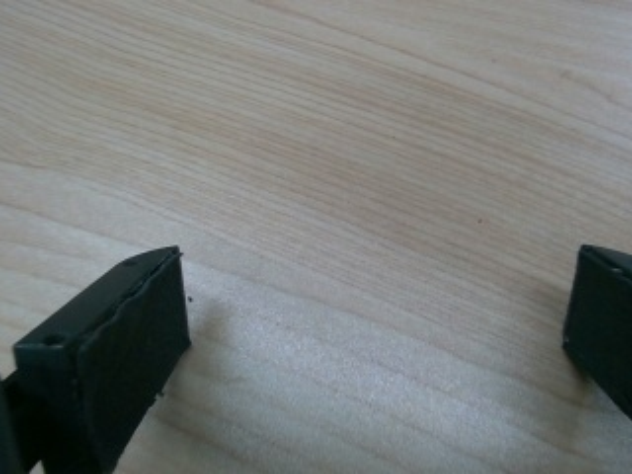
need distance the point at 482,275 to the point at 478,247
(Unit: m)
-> 0.007 m
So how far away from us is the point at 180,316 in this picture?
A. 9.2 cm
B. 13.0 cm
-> A
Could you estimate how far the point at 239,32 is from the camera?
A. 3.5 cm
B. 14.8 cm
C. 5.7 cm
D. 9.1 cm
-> B
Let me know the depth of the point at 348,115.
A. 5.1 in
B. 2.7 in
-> A
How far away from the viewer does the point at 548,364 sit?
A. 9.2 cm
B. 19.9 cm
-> A
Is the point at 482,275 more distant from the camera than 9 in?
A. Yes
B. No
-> B
